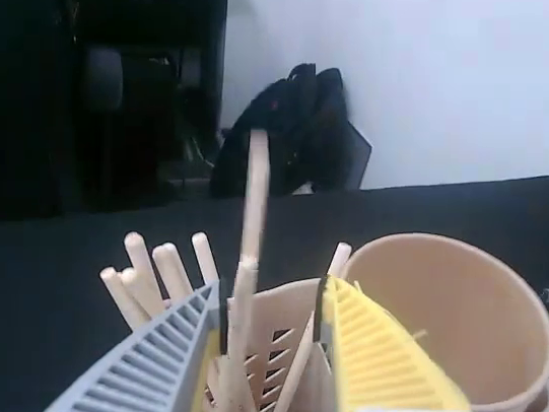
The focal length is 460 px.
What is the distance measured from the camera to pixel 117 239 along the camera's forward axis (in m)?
0.420

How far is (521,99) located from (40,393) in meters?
0.711

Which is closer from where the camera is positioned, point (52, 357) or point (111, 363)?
point (111, 363)

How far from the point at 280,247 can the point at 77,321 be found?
0.190 meters

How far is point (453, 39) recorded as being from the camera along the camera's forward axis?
30.74 inches

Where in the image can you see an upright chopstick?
(254, 203)

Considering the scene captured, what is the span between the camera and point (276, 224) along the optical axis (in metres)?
0.468

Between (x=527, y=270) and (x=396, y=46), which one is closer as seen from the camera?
(x=527, y=270)

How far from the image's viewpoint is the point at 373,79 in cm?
97.0

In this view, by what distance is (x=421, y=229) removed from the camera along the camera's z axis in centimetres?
49.6

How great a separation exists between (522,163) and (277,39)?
720 mm

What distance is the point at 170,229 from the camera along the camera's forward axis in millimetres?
443

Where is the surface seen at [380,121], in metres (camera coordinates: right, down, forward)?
(0.223, -0.179, 0.976)

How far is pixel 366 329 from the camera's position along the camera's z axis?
0.329ft

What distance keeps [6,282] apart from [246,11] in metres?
1.084

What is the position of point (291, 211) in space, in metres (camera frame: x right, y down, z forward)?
(0.018, 0.006, 0.488)

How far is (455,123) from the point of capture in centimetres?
80.9

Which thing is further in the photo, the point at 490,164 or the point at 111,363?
the point at 490,164
